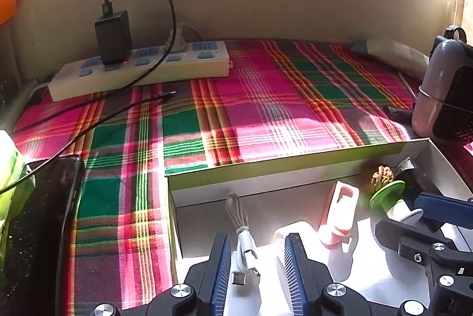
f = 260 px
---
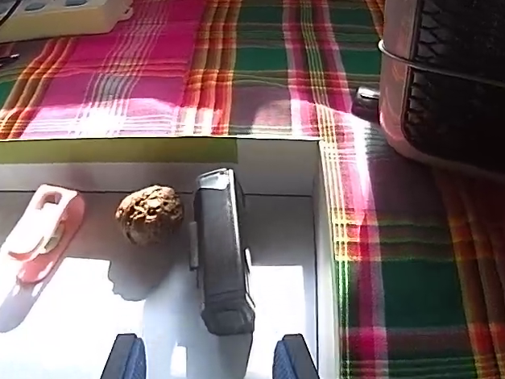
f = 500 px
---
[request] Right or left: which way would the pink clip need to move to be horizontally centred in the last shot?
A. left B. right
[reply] B. right
